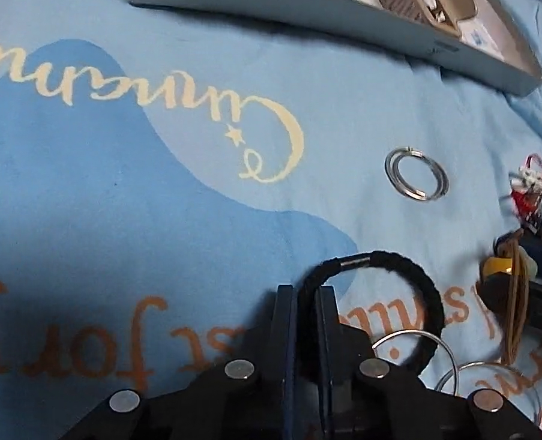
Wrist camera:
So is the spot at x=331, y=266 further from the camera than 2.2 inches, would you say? yes
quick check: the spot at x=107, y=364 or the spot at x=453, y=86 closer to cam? the spot at x=107, y=364
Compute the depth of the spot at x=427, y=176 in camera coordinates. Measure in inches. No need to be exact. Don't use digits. six inches
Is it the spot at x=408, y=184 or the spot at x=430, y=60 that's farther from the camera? the spot at x=430, y=60
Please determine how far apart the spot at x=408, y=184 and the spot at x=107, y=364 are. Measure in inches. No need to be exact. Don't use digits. five inches
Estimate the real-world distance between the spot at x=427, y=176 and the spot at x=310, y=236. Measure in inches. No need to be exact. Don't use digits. three inches
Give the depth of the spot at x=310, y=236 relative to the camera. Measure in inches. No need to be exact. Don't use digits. five inches
